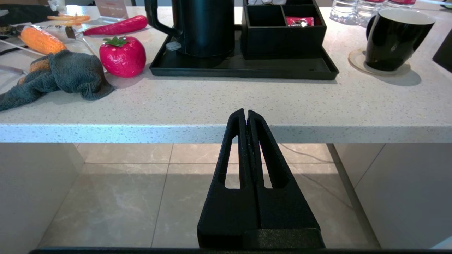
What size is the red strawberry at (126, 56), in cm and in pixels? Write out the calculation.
Actual size ≈ 7.6 cm
Edge pixels: (100, 57), (145, 56)
Apparent size = √((145 - 100)² + (57 - 56)²) = 45 px
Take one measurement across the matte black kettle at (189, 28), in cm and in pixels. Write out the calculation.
Actual size ≈ 16.5 cm
Edge pixels: (156, 28), (233, 28)
Apparent size = 233 - 156 = 77 px
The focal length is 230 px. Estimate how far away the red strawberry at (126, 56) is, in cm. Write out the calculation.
Distance from the camera = focal length · actual size / apparent size = 230 · 7.6 / 45 = 38.8 cm
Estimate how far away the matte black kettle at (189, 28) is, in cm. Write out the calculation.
Distance from the camera = focal length · actual size / apparent size = 230 · 16.5 / 77 = 49.3 cm
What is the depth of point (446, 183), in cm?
69.2
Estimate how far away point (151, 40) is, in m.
0.586
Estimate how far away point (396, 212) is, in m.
0.899
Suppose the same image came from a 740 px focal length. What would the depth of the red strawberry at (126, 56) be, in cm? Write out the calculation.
Distance from the camera = focal length · actual size / apparent size = 740 · 7.6 / 45 = 125.0 cm
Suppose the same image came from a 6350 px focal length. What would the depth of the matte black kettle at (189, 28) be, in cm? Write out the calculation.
Distance from the camera = focal length · actual size / apparent size = 6350 · 16.5 / 77 = 1360.7 cm
